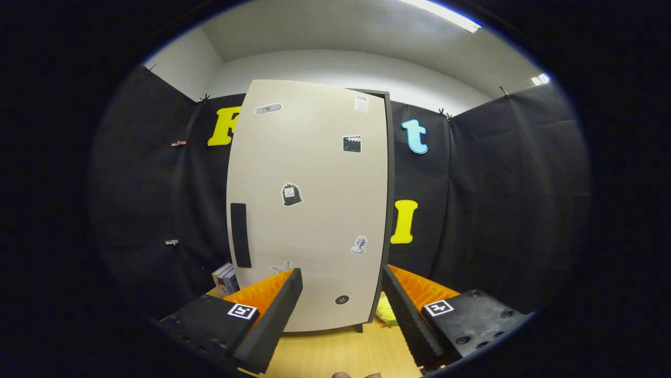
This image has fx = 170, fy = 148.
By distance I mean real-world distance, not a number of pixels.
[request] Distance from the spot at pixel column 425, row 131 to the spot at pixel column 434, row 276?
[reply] 116.4 centimetres
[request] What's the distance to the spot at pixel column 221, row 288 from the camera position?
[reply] 44.0 centimetres
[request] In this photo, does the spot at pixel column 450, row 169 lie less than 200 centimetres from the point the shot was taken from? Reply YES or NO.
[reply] YES
